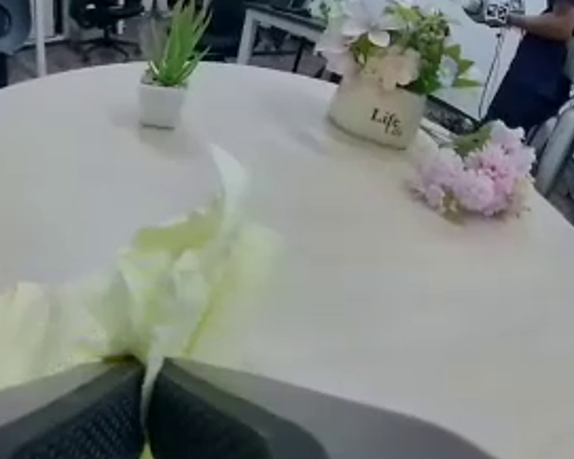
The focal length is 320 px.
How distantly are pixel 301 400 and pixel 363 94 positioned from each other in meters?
0.418

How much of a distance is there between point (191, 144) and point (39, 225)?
0.175 m

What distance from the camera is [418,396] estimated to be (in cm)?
19.3

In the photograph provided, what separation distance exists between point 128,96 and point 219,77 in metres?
0.185

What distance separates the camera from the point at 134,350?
0.096 metres

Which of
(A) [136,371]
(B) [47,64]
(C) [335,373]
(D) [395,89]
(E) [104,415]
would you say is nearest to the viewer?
(E) [104,415]

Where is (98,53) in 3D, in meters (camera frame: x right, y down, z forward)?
(-1.733, -1.787, 2.516)

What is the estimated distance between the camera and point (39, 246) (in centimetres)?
15.7

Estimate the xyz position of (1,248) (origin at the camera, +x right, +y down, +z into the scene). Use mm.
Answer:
(-169, 16, 142)

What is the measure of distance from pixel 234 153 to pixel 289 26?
4.977 ft

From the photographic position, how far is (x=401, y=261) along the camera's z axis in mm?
281

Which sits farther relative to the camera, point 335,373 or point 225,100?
point 225,100

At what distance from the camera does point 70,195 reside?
196 millimetres

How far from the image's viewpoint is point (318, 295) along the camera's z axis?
22.1cm

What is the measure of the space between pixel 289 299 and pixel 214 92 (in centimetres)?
34.4

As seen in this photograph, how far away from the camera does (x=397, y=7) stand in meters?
0.346

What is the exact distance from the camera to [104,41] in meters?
2.551

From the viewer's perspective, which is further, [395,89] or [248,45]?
[248,45]

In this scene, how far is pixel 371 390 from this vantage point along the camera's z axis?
184 mm

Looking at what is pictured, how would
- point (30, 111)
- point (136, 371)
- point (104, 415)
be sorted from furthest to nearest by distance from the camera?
point (30, 111) > point (136, 371) > point (104, 415)

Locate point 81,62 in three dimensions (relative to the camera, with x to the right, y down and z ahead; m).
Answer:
(-1.756, -1.571, 2.273)

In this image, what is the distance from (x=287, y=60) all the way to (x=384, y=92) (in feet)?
9.070
